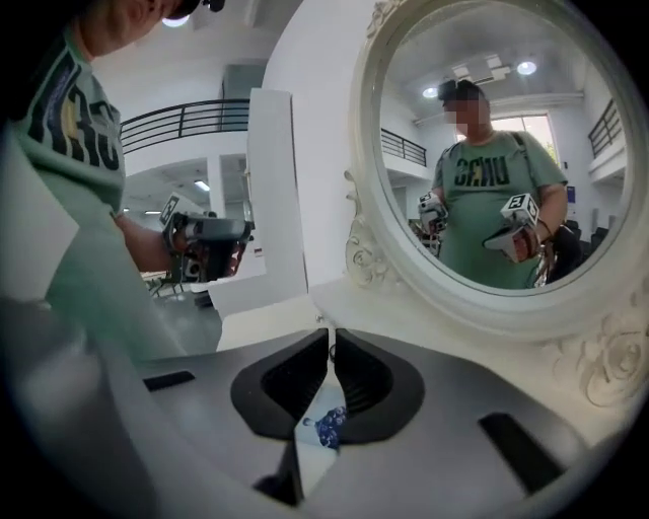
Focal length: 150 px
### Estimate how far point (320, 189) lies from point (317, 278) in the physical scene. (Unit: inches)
Going straight from point (317, 278) to point (320, 189) covers 18.3 inches.

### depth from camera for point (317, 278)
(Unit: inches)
The distance between the lens and point (317, 278) is 32.9 inches.

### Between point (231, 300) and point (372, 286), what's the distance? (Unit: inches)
In the real scene, point (231, 300) and point (372, 286) are separated by 32.8 inches, point to point.

